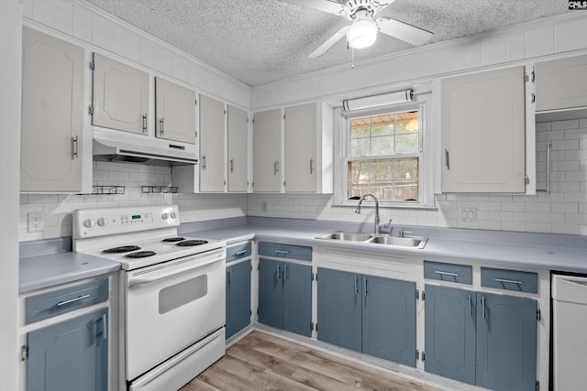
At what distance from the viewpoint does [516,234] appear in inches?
93.5

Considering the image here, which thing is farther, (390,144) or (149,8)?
(390,144)

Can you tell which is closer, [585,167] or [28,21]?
[28,21]

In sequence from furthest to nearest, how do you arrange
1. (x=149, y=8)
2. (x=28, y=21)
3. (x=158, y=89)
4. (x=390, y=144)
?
(x=390, y=144) > (x=158, y=89) > (x=149, y=8) > (x=28, y=21)

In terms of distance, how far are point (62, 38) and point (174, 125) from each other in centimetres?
88

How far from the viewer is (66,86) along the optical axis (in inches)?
71.9

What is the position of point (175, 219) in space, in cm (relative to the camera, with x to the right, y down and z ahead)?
(-106, 21, 271)

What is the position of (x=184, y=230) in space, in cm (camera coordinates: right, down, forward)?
(-106, 34, 292)

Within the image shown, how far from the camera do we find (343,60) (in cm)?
281

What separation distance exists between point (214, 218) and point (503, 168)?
2693mm

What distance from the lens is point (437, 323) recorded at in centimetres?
208

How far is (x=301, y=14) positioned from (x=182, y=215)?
2.04 meters

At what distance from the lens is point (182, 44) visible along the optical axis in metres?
2.49

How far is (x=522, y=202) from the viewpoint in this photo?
2.38m

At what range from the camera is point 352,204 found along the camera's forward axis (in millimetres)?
3143

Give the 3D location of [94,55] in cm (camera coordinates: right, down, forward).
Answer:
(-131, -92, 198)

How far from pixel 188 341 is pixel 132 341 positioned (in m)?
0.45

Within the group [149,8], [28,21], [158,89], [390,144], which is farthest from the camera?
[390,144]

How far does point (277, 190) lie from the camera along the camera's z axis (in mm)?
3205

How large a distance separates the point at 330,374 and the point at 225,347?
2.90 ft

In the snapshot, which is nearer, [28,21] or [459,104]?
[28,21]

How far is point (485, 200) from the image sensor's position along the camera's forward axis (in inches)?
98.7

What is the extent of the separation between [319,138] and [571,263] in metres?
2.09
